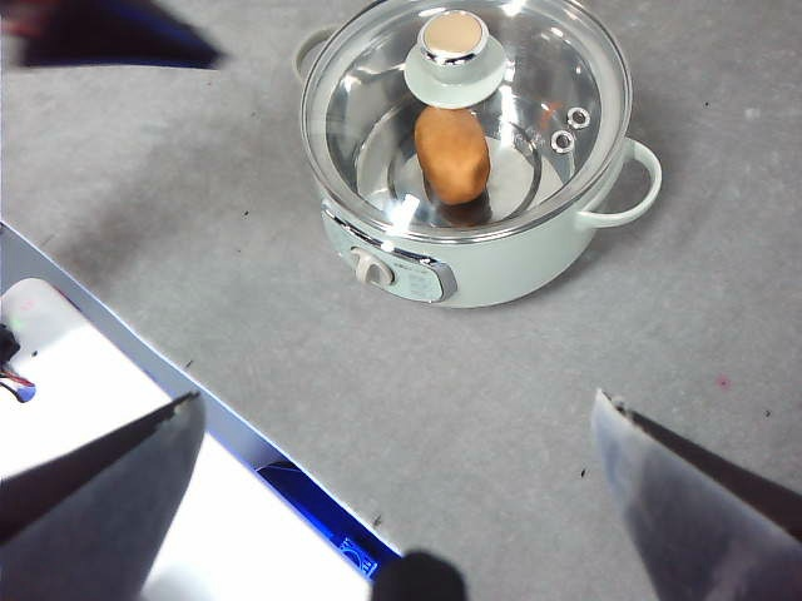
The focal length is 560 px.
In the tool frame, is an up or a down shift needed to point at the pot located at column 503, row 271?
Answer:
For pointing at the pot located at column 503, row 271, the required vertical shift in the gripper's frame is down.
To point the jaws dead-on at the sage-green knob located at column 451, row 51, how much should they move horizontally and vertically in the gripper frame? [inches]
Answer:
You'd move 1.1 inches to the right and 3.5 inches up.
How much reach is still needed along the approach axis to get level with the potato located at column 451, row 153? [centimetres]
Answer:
About 33.1 centimetres, forward only.
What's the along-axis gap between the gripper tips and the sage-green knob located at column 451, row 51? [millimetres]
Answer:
It's 278 millimetres.
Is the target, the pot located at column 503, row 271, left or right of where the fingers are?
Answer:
Right, no doubt.
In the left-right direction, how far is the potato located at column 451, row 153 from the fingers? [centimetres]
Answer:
3.2 centimetres to the right, more or less.
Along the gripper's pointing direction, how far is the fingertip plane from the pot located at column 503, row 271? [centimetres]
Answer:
That'd be 28.0 centimetres.
